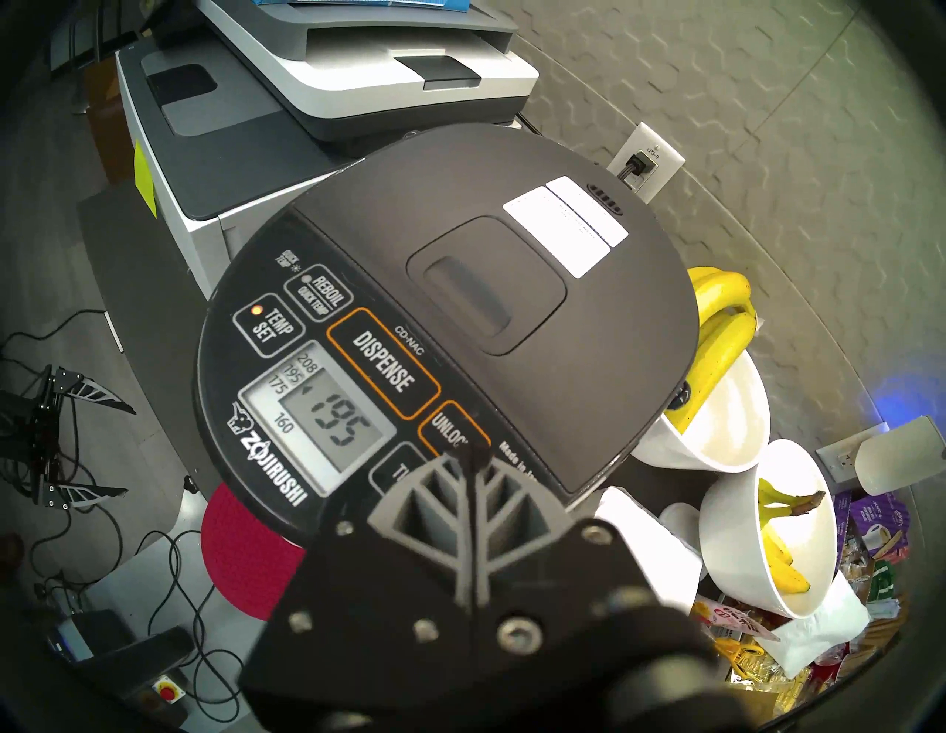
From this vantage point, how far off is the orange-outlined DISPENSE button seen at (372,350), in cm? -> I'd estimate 13cm.
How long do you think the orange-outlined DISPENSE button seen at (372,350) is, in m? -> Around 0.04m, longest side.
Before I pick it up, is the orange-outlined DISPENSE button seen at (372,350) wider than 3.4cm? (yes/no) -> no
